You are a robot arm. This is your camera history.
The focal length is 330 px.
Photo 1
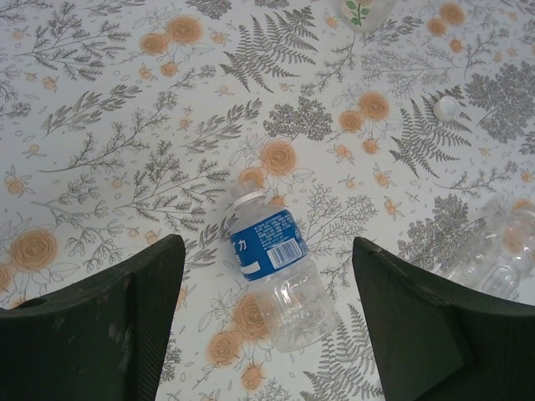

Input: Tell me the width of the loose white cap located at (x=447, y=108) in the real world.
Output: 1.3 inches
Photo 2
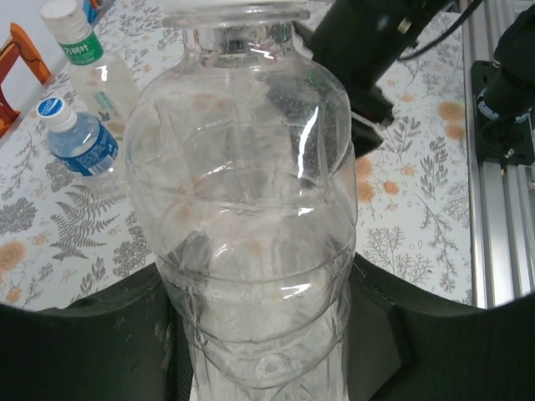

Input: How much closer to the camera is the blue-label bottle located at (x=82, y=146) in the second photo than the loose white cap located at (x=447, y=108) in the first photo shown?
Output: 2.2 inches
